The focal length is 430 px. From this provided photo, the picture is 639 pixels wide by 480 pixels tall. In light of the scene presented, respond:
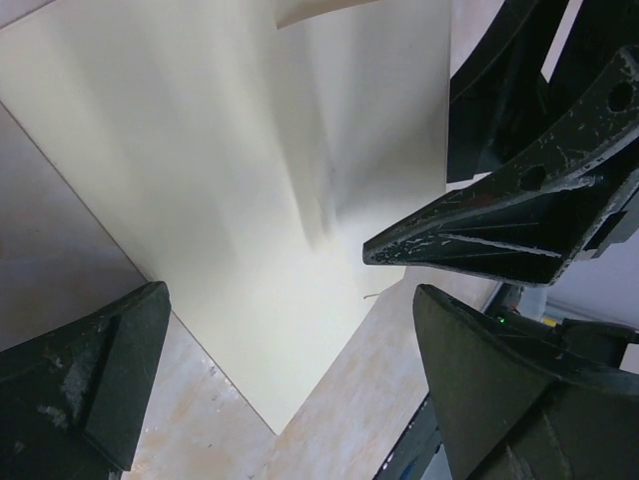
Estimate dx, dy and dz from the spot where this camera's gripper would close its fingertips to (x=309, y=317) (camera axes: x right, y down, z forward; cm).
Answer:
(0.6, 2.2, 8.2)

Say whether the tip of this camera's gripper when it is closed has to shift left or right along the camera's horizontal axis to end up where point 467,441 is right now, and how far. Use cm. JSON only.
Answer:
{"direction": "right", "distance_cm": 4.7}

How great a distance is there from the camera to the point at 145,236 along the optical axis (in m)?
0.138

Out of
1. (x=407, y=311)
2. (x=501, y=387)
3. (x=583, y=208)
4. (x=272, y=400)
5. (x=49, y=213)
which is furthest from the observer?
(x=407, y=311)

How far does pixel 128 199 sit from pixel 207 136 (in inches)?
1.39

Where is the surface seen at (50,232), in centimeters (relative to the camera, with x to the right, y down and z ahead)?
(-7.5, -0.2, 11.4)

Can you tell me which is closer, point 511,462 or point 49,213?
point 511,462

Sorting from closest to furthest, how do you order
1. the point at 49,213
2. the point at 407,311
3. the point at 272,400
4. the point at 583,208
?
the point at 49,213, the point at 583,208, the point at 272,400, the point at 407,311

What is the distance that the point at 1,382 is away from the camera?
0.063 meters

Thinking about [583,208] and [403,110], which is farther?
[403,110]

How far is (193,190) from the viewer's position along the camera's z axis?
14.8 centimetres

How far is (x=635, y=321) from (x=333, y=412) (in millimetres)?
722

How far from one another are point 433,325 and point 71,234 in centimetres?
10.9

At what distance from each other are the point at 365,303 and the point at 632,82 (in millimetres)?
186

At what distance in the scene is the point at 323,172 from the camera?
8.00 inches

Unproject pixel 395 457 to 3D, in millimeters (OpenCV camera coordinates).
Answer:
(73, 208, 419)

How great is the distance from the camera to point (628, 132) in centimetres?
12.2

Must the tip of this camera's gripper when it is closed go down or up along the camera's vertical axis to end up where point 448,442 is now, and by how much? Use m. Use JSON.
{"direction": "down", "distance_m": 0.035}

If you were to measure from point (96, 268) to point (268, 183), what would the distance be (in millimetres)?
75

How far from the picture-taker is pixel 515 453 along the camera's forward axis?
8.4 centimetres

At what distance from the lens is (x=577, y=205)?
15.9 cm

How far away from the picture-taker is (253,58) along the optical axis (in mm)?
153

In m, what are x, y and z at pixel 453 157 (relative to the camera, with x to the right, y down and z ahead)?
(0.064, -0.040, 0.213)

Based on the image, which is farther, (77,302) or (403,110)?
(403,110)

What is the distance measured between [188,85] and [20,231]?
6.6 cm

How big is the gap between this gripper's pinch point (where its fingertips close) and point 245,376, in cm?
7.4

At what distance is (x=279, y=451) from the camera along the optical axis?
9.67 inches
